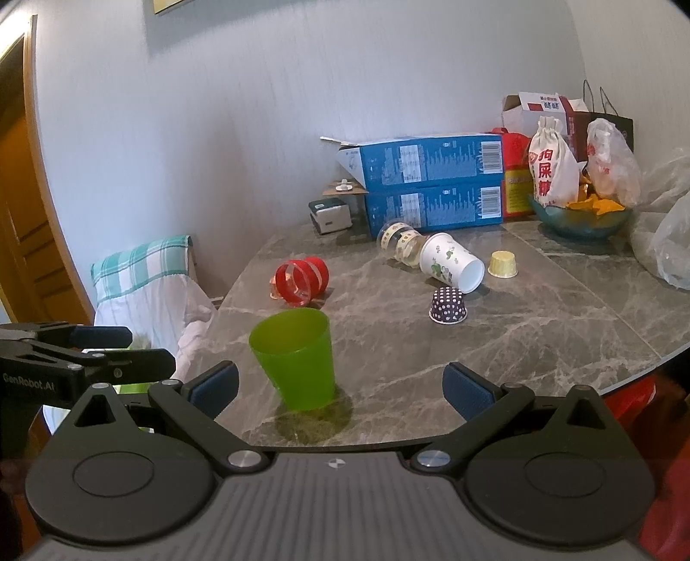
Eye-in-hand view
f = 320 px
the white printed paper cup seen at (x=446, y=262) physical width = 6 cm
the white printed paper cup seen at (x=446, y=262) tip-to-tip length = 10 cm
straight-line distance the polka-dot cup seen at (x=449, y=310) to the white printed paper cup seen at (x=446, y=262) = 8 cm
